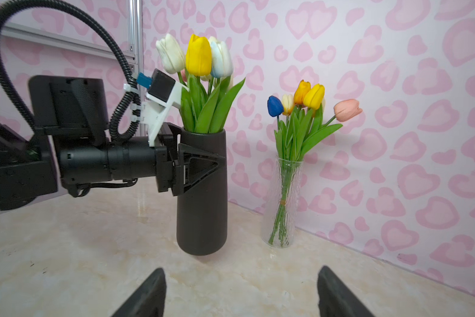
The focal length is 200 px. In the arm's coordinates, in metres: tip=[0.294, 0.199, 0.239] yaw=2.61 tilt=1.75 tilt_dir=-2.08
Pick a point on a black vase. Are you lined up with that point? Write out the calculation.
Black vase: pixel (202, 220)
Spot straight below the gripper: below the image
Gap right in the image ≈ -0.051 m
Gap up in the image ≈ 0.226 m
Image right, in the arm's axes = (cos(yaw), sin(yaw)) = (cos(2.61), sin(2.61)) = (-0.862, 0.507)
Image up, in the arm's axes = (-sin(yaw), cos(yaw)) = (-0.507, -0.862)
Move = gap right × image right + gap up × image up = -0.051 × (-0.862, 0.507) + 0.226 × (-0.507, -0.862) = (-0.071, -0.221) m
Target = tip + move = (0.294, 0.199) + (-0.071, -0.221) = (0.223, -0.022) m
Length of the move = √((-0.071)² + (-0.221)²) = 0.232 m
Lined up (within 0.02 m)? 0.232 ≥ 0.02, so no
